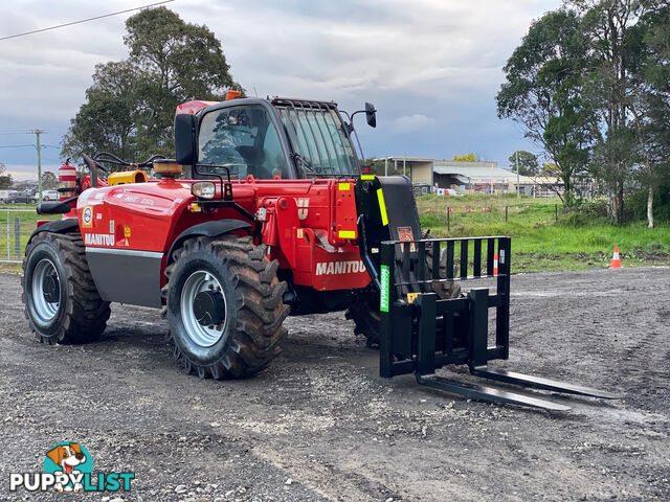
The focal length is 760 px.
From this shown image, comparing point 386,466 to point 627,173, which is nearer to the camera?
point 386,466

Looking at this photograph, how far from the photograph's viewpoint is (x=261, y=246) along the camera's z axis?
275 inches

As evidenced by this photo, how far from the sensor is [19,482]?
4582 millimetres

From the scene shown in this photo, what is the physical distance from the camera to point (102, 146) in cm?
3716

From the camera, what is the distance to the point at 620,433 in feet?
17.9

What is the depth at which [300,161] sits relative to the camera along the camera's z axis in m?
7.67

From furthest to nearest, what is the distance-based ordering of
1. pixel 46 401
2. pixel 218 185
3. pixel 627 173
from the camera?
pixel 627 173, pixel 218 185, pixel 46 401

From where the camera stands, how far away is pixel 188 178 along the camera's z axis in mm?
8734

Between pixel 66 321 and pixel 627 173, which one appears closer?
pixel 66 321

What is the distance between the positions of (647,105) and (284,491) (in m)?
27.0

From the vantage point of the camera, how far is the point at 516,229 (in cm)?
2711

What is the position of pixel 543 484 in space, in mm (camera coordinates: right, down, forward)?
(1237, 1386, 4516)

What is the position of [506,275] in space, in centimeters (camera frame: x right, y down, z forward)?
(163, 23, 727)

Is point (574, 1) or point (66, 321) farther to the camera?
point (574, 1)

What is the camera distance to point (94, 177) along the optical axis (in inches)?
376

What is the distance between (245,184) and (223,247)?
1.08 metres

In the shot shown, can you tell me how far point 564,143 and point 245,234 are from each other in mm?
28518

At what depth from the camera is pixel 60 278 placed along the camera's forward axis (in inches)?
352

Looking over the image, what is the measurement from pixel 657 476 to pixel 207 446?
2886mm

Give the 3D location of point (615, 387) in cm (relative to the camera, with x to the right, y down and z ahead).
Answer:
(255, 124, 693)

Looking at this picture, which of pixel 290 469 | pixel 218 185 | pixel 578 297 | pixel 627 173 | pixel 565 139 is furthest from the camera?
pixel 565 139

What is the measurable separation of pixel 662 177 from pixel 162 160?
23694 millimetres

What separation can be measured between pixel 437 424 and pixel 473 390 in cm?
70
